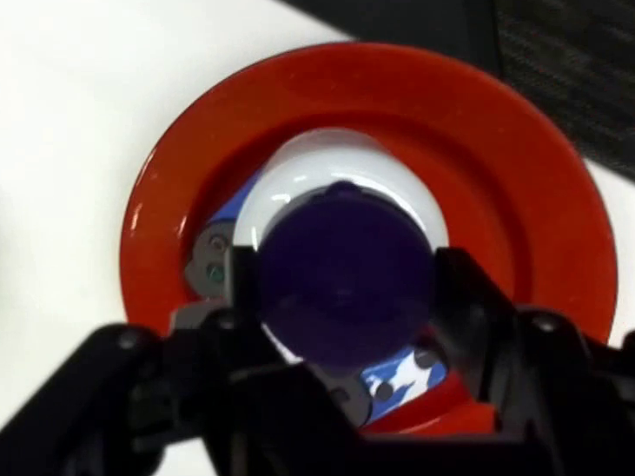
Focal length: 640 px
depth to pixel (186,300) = 14.5 inches
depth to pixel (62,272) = 15.3 inches
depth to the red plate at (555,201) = 13.0 inches
